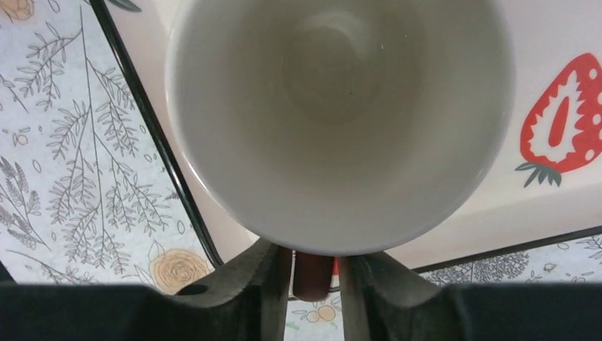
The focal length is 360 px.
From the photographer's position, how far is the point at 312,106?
144 mm

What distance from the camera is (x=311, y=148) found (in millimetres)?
124

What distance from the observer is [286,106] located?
137 mm

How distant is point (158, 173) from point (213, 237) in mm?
49

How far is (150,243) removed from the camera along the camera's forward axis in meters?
0.228

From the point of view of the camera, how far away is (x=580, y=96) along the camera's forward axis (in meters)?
0.174

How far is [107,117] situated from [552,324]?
21.9 cm

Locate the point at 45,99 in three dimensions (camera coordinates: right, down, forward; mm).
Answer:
(-140, -39, 201)

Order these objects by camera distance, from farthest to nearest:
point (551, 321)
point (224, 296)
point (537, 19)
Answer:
point (537, 19)
point (224, 296)
point (551, 321)

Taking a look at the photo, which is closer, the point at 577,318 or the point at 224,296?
the point at 577,318

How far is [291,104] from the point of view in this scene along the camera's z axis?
0.141 meters

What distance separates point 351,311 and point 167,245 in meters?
0.164

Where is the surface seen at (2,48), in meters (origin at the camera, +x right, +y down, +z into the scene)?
(-0.156, -0.064, 0.193)

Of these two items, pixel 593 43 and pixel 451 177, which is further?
pixel 593 43

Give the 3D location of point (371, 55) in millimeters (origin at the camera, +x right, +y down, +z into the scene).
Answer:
(27, -43, 136)

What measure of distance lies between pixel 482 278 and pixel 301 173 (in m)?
0.173

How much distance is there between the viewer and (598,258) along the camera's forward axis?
0.208 meters

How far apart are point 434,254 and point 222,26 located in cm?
17.7

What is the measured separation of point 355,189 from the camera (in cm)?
10.0

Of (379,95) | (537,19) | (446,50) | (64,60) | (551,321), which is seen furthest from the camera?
(64,60)

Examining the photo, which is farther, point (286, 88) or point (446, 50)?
point (286, 88)

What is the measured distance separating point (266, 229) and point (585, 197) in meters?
0.193

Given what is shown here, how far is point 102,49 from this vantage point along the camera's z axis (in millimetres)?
189
